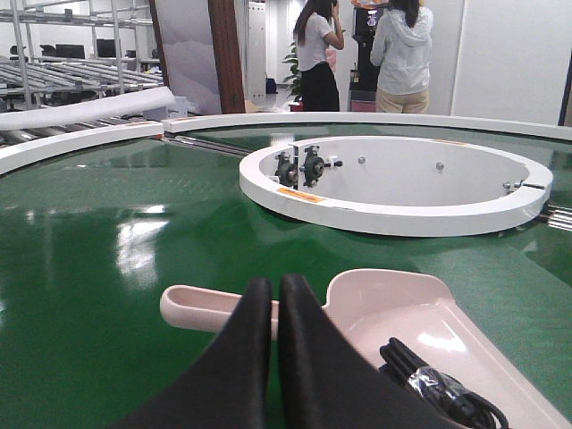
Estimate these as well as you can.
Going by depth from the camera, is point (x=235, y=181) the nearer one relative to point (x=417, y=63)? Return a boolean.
True
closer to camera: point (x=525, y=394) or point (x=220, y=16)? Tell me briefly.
Looks like point (x=525, y=394).
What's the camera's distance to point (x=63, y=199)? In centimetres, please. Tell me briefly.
About 77.2 centimeters from the camera.
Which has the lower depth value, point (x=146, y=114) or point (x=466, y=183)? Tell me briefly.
Looks like point (x=466, y=183).
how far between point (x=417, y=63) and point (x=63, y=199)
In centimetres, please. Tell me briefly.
~262.7 centimeters
